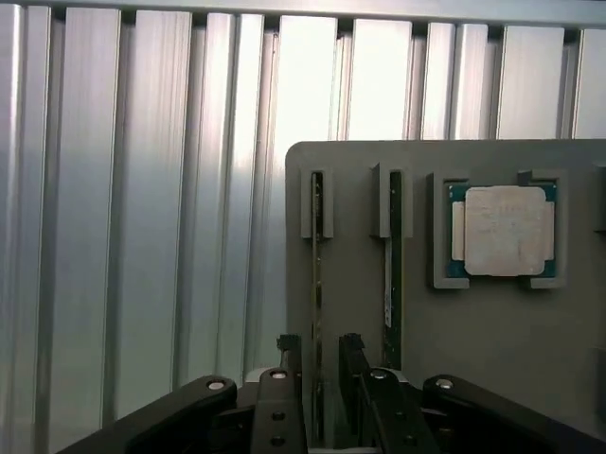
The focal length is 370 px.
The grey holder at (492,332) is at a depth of 19.1 cm.
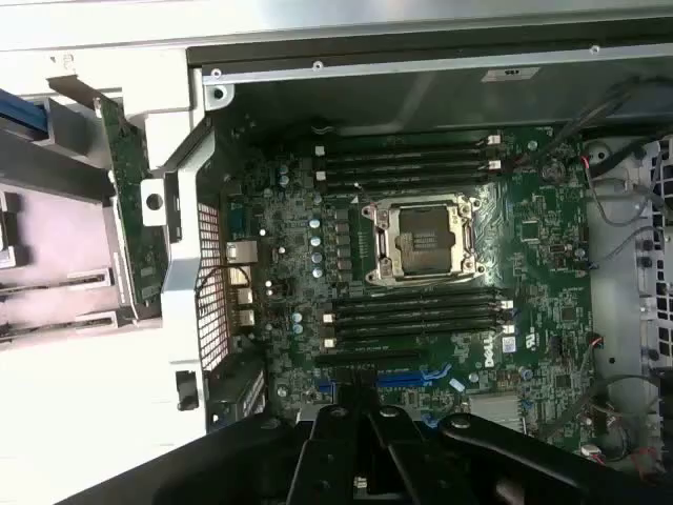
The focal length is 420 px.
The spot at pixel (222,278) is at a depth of 31.5 cm.
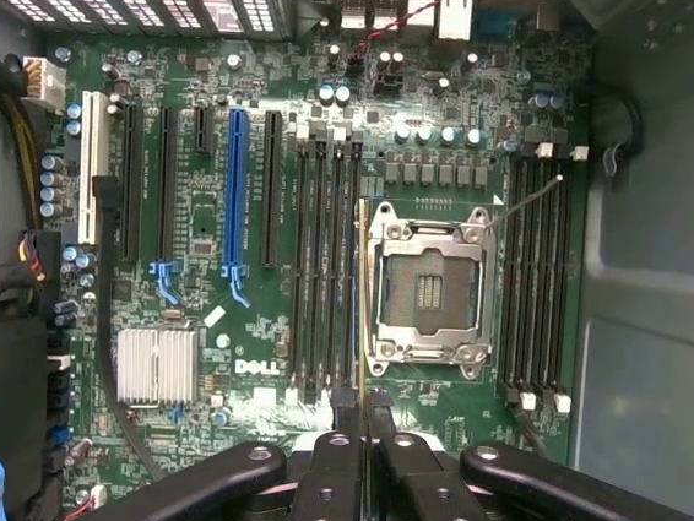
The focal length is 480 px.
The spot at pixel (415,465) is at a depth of 10.0 cm.
